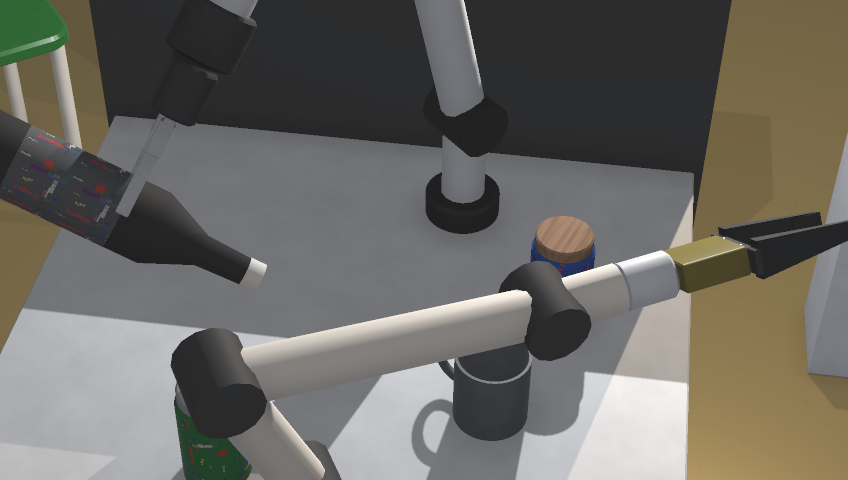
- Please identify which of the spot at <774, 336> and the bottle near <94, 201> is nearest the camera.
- The bottle near <94, 201>
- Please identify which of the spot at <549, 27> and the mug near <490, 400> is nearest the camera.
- The mug near <490, 400>
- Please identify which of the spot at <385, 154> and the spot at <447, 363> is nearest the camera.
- The spot at <447, 363>
